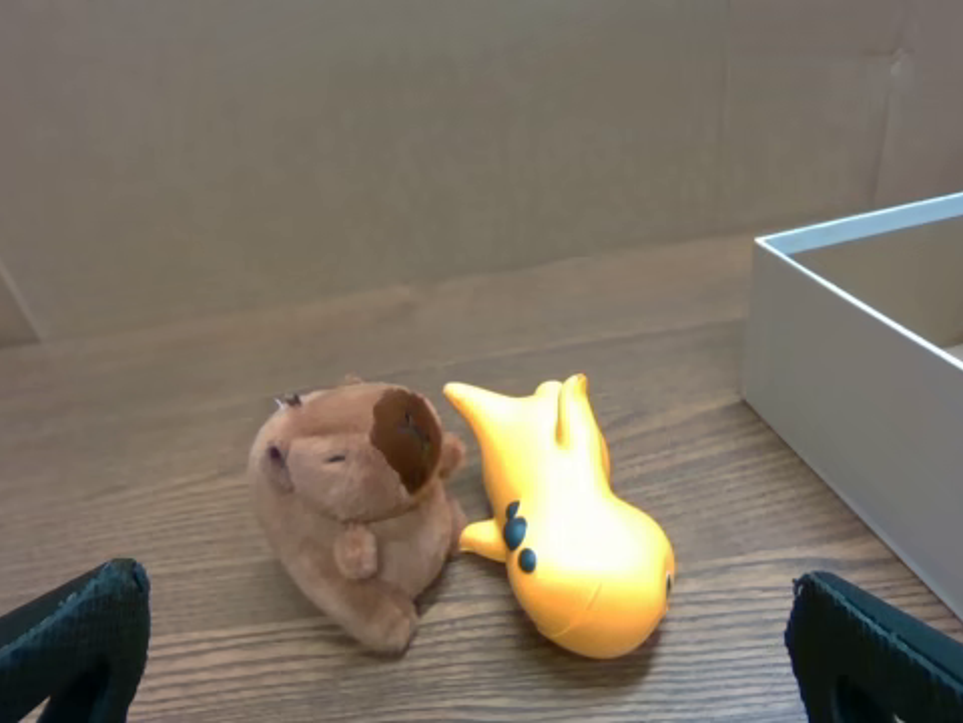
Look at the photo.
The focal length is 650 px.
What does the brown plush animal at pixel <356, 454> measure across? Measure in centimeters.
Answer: About 9.8 centimeters.
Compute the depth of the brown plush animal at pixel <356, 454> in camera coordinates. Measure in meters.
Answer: About 0.246 meters.
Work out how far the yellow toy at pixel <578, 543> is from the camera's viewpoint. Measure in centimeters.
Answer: It's about 23.8 centimeters away.
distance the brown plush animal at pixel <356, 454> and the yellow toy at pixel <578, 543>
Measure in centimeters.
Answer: 8.9 centimeters
